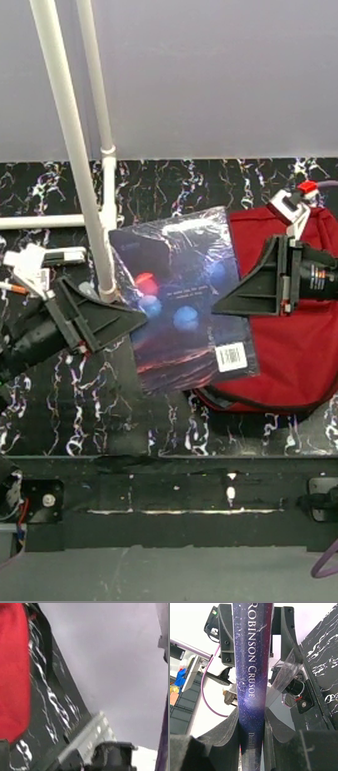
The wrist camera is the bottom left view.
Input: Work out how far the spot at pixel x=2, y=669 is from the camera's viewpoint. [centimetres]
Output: 48.9 cm from the camera.
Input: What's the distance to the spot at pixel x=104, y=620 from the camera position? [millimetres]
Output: That's 798 mm.
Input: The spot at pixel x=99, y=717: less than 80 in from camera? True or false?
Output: true
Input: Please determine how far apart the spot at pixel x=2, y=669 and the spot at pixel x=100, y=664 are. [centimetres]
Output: The distance is about 37.9 cm.
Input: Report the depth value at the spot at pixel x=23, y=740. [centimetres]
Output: The camera is 58.2 cm from the spot at pixel x=23, y=740.
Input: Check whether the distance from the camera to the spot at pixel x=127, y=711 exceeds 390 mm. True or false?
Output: true
